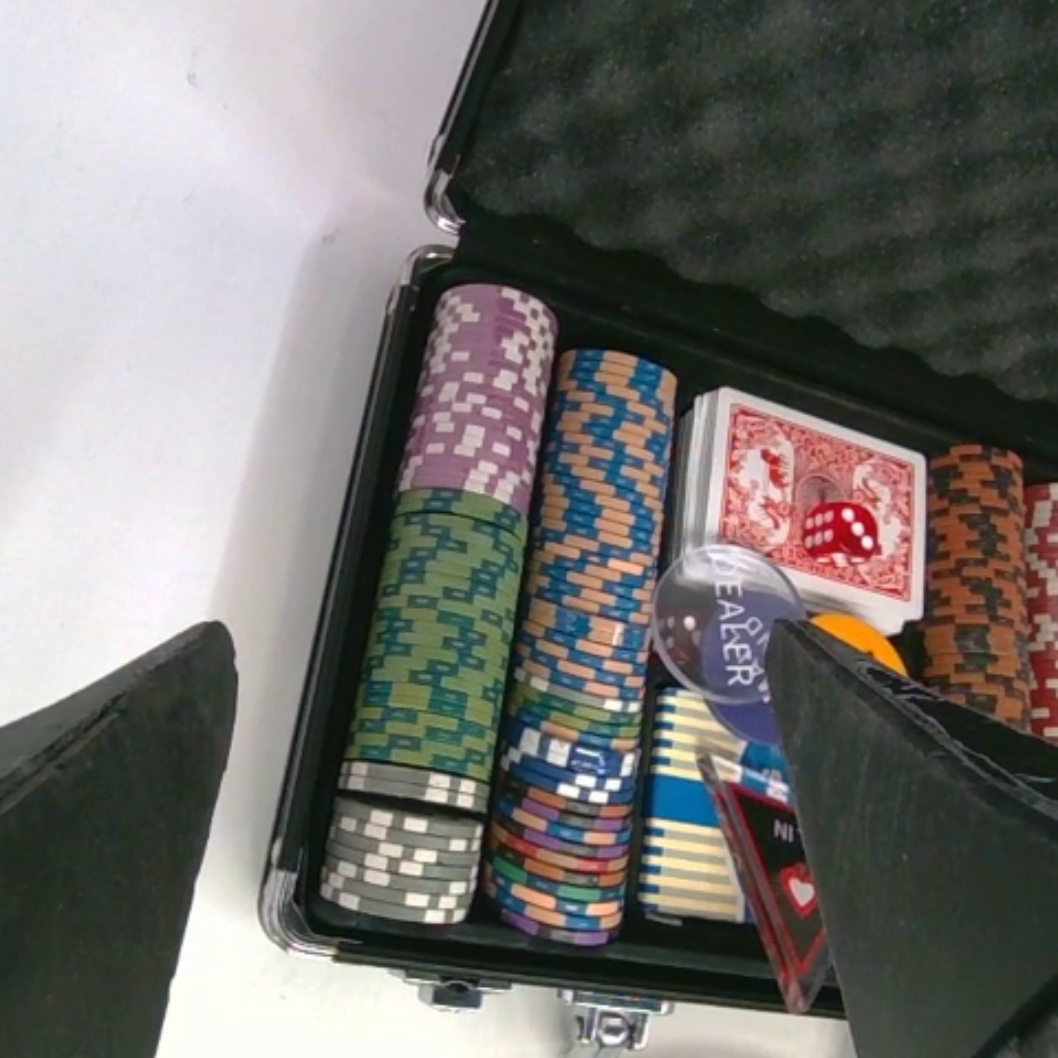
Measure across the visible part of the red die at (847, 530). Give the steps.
Real size ≈ 2.4 cm
Opposite edges: (803, 530), (878, 530)
Size in the image = 878 - 803 = 75 px
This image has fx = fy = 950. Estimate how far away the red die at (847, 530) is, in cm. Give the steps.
Distance = focal length · real size / size in the image = 950 · 2.4 / 75 = 30.4 cm
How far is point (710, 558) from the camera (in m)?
0.30
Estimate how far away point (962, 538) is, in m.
0.33
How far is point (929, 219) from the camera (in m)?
0.30
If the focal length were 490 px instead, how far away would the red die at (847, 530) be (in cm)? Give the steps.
Distance = focal length · real size / size in the image = 490 · 2.4 / 75 = 15.7 cm
